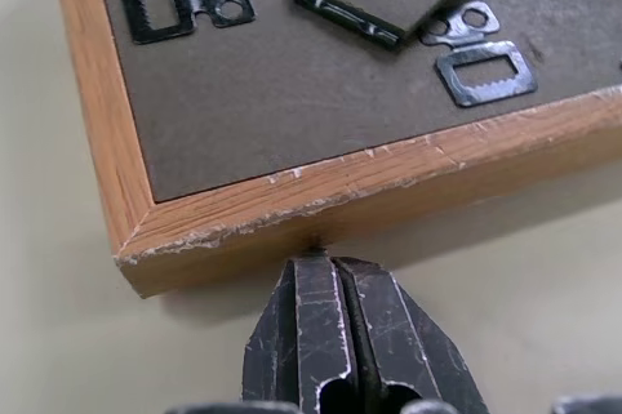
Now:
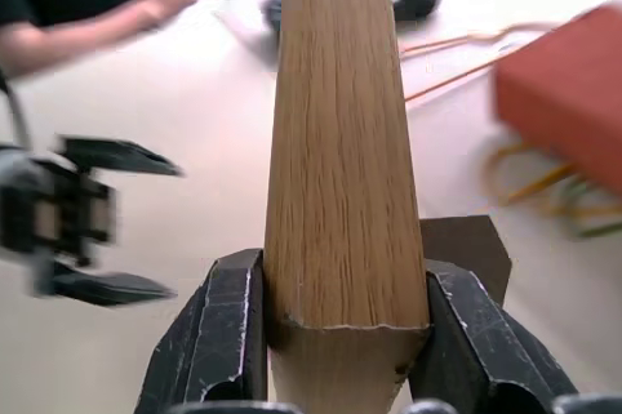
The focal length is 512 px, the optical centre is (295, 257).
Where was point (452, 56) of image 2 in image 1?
out of view
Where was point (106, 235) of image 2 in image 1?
out of view
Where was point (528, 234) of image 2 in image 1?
out of view
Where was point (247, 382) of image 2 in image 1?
on the gripper
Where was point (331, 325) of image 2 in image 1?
moved
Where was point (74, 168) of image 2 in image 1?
out of view
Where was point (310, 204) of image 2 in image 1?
moved
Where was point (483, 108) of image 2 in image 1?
out of view
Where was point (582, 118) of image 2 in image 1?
out of view
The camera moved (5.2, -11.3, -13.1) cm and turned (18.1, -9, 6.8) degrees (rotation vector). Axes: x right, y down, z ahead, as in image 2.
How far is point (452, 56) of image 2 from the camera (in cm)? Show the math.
Same point in image 1: out of view, so can't triangulate
Depth by eye ≈ 51.7 cm
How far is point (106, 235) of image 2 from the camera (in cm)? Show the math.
Same point in image 1: out of view, so can't triangulate
Depth by eye ≈ 31.8 cm
